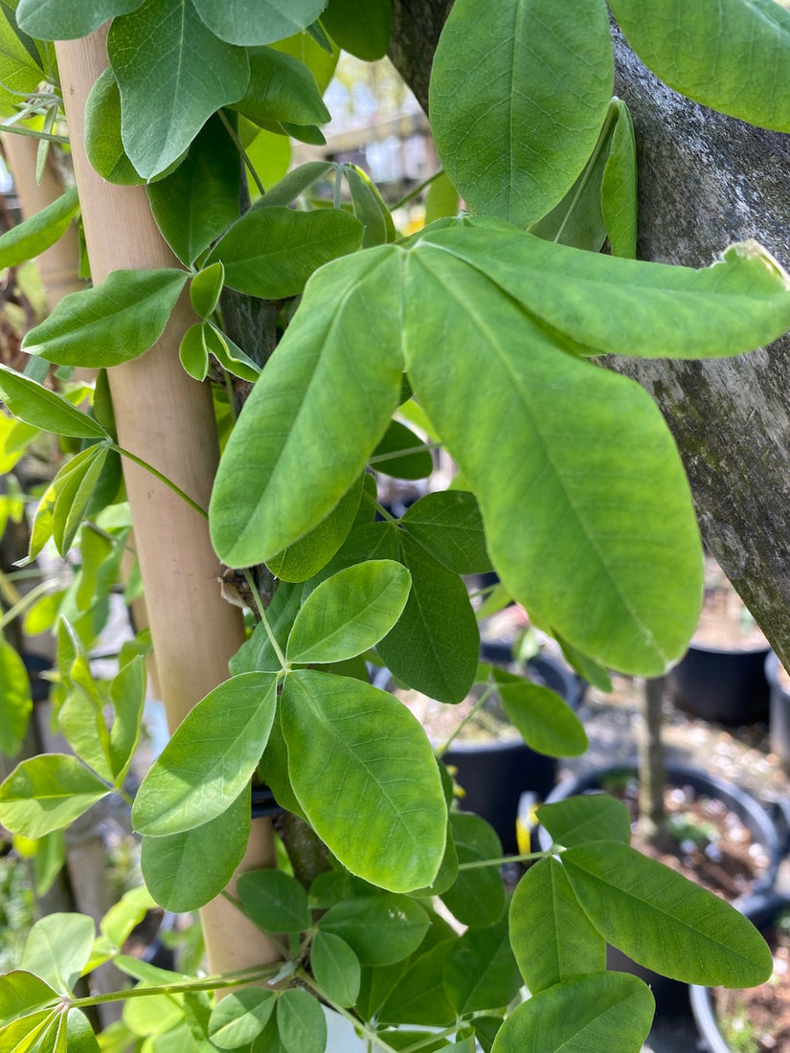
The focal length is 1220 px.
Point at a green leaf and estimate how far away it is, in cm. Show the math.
Pixel: (576, 516)
Endpoints: (415, 254), (674, 659)
Span in pixels = √((674 − 415)² + (659 − 254)²) = 481 px
Actual span ≈ 8.6 cm
Depth = focal length × actual span / span in pixels = 1220 × 8.6 / 481 = 21.8 cm
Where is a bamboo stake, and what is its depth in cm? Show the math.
Pixel: (189, 464)
Endpoints: (87, 41), (252, 964)
Span in pixels = √((252 − 87)² + (964 − 41)²) = 938 px
Actual span ≈ 25.8 cm
Depth = focal length × actual span / span in pixels = 1220 × 25.8 / 938 = 33.6 cm
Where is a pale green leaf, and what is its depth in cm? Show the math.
Pixel: (314, 412)
Endpoints: (238, 564), (393, 248)
Span in pixels = √((393 − 238)² + (564 − 248)²) = 352 px
Actual span ≈ 6.7 cm
Depth = focal length × actual span / span in pixels = 1220 × 6.7 / 352 = 23.2 cm
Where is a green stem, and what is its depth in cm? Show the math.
Pixel: (159, 477)
Endpoints: (108, 442), (208, 514)
Span in pixels = √((208 − 108)² + (514 − 442)²) = 123 px
Actual span ≈ 3.2 cm
Depth = focal length × actual span / span in pixels = 1220 × 3.2 / 123 = 31.7 cm
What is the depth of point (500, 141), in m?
0.273
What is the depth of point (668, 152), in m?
0.280
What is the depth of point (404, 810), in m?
0.265
